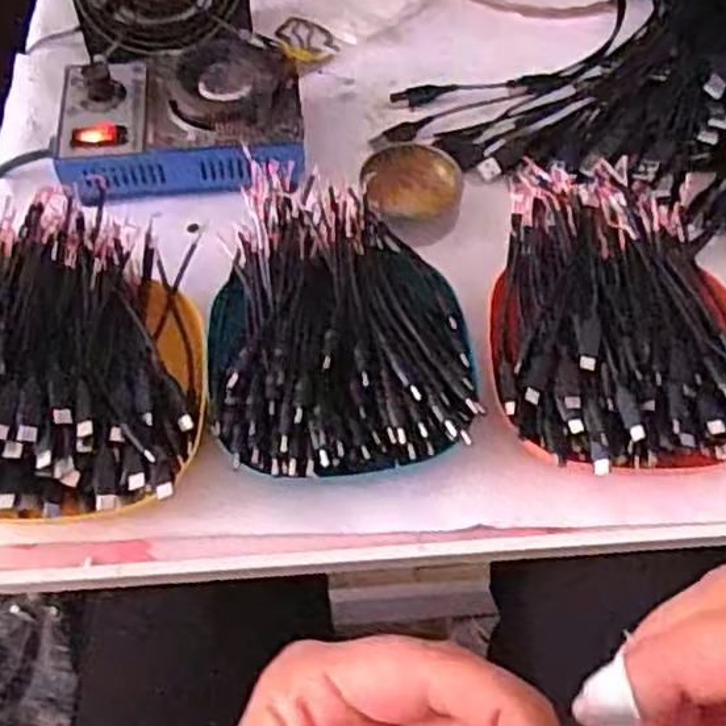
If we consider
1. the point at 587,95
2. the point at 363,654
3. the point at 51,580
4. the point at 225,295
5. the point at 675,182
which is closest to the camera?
the point at 363,654

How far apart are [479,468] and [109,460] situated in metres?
0.182

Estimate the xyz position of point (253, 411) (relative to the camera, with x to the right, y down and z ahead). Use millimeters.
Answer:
(-52, 23, 410)

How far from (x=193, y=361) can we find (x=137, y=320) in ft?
0.118

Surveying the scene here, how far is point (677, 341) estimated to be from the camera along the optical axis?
0.424m

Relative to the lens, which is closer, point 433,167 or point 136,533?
point 136,533

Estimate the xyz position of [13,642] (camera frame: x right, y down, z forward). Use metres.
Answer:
(-0.307, 0.245, 0.768)

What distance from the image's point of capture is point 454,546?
16.86 inches

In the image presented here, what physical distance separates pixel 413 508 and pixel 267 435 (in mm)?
80

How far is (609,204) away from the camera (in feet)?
1.559

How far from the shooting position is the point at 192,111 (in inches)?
20.49

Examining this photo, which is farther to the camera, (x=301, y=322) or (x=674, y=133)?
(x=674, y=133)

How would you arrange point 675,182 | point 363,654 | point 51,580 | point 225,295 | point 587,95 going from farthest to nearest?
point 587,95 > point 675,182 > point 225,295 > point 51,580 > point 363,654

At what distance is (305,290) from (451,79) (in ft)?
0.821

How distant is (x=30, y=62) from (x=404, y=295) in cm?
35.1

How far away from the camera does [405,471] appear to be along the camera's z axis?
428mm

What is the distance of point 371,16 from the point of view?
63.6 centimetres

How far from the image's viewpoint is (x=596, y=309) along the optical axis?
1.450ft

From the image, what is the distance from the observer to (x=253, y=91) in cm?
52.4

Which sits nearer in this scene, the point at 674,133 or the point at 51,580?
the point at 51,580

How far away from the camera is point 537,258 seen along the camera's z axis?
468 millimetres

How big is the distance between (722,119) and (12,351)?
16.98 inches

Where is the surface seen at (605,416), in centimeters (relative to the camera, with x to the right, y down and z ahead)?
(11.5, 2.5, 41.0)
